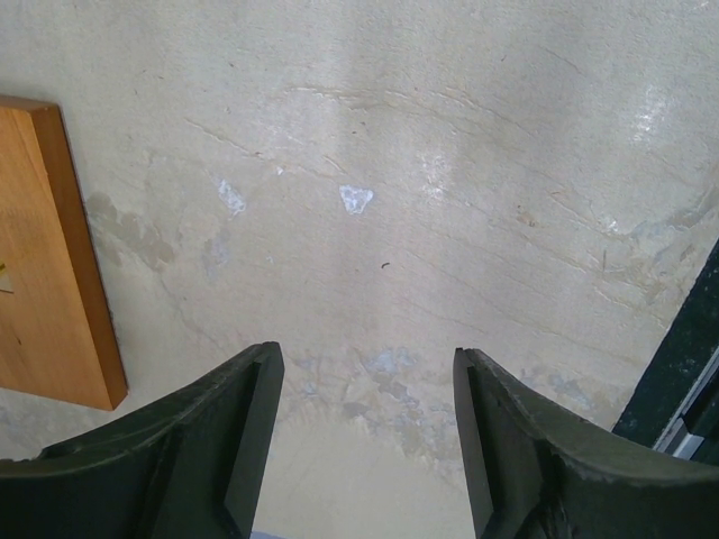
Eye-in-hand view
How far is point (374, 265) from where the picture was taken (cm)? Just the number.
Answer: 27.0
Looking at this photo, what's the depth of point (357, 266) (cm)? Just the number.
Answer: 27.2
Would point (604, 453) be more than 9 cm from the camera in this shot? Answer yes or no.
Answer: no
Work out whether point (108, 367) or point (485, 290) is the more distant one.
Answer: point (108, 367)
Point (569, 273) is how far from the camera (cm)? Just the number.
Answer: 24.7
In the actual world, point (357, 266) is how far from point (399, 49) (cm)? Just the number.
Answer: 11.4
